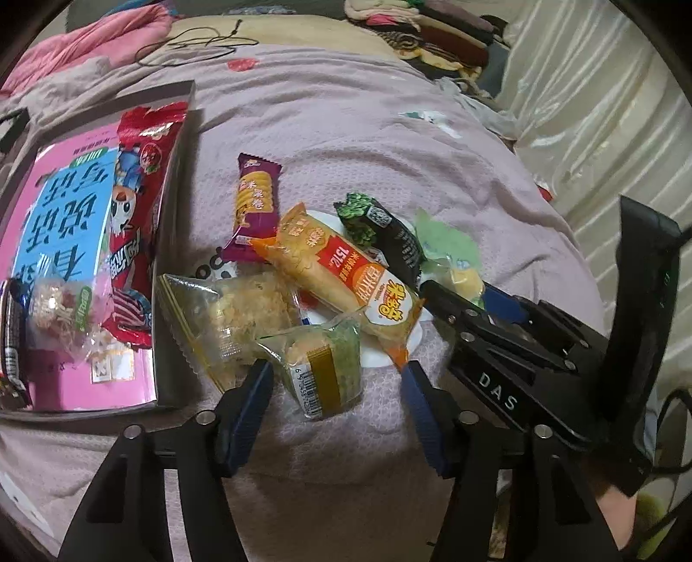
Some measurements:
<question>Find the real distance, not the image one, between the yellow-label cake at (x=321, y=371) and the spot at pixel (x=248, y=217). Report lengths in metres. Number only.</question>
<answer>0.088</answer>
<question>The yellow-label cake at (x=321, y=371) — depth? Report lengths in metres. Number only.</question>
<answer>0.103</answer>
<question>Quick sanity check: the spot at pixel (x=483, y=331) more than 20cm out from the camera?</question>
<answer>No.</answer>
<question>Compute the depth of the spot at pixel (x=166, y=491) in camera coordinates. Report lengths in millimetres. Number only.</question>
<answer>85</answer>
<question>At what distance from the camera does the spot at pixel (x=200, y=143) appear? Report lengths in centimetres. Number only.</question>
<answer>18.2</answer>
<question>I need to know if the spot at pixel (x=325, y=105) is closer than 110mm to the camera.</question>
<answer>No.</answer>
